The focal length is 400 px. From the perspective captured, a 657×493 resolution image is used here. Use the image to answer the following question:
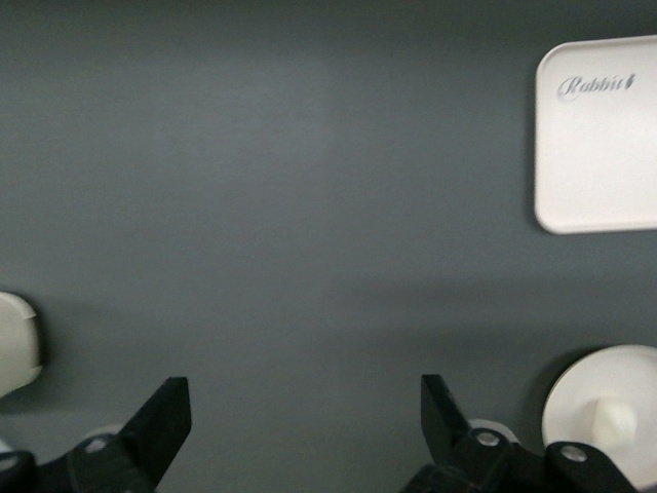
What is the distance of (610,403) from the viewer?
51.8 cm

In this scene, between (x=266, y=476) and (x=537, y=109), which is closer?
(x=537, y=109)

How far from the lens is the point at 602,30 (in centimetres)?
46.4

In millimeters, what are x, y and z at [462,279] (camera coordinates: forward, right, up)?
(515, 169, -38)

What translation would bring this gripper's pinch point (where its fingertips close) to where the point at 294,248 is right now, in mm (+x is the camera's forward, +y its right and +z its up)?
(354, -39, 66)

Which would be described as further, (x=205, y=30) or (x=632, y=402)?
(x=632, y=402)

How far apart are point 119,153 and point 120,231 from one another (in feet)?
0.333

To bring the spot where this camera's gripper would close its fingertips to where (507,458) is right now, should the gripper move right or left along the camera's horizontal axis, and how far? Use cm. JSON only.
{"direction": "right", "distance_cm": 5.4}

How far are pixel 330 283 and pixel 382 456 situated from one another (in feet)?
0.850

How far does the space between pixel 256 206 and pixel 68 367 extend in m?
0.357

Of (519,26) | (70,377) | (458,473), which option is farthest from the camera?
(70,377)

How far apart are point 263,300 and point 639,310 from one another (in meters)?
0.490

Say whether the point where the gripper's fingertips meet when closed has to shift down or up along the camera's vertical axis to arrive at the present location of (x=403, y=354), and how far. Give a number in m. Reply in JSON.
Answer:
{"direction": "down", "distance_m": 0.077}

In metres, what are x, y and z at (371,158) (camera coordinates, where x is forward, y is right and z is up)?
(0.497, 0.049, 0.115)

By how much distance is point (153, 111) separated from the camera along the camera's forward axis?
0.501 meters

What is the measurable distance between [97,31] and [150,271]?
30.7 centimetres

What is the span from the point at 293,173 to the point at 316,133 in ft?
0.189

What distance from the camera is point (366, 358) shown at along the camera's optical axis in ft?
1.760

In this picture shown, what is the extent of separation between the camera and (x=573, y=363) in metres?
0.526

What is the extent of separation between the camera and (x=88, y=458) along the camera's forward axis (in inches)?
3.91

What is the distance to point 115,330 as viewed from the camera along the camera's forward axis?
1.794ft

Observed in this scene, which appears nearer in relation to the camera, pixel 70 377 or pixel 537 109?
pixel 537 109

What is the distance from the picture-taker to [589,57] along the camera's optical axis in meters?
0.467

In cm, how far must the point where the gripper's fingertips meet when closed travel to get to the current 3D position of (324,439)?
44.2

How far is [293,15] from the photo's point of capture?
0.477 metres

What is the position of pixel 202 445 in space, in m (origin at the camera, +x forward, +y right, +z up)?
(0.567, -0.185, -0.279)

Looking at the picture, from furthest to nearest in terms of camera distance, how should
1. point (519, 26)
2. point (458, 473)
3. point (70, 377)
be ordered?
1. point (70, 377)
2. point (519, 26)
3. point (458, 473)
